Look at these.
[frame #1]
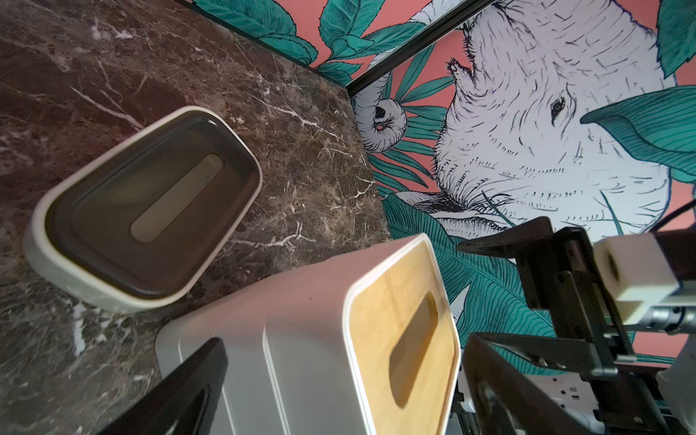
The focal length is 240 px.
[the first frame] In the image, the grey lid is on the left.
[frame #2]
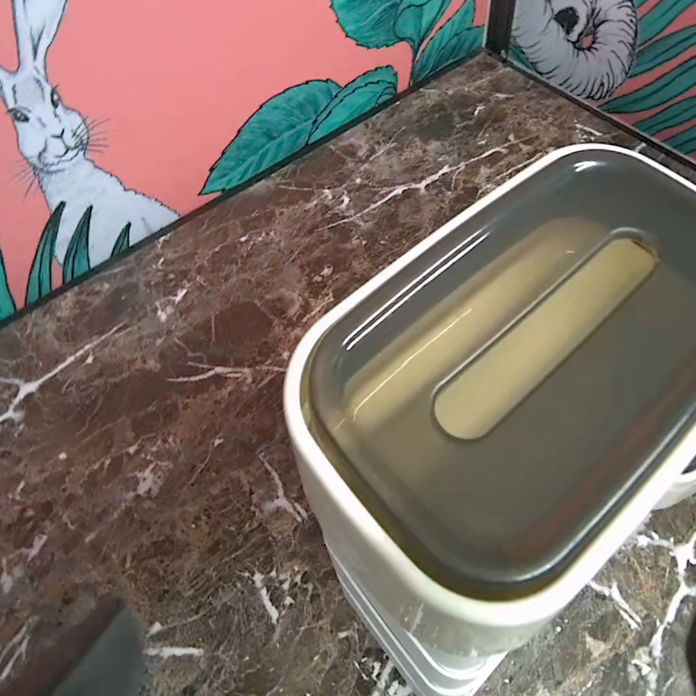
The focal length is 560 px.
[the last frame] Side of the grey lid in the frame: right.
